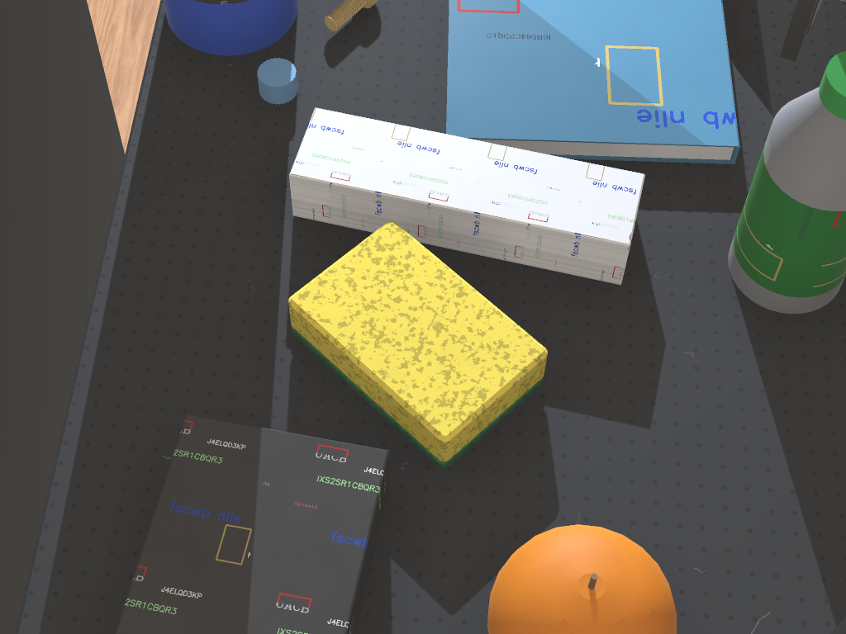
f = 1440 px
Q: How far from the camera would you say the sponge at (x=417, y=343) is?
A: Around 26.5 inches.
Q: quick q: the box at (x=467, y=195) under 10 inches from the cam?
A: no
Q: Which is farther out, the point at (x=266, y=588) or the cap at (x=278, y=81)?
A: That's the cap at (x=278, y=81).
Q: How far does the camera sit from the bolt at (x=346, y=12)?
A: 32.0 inches.
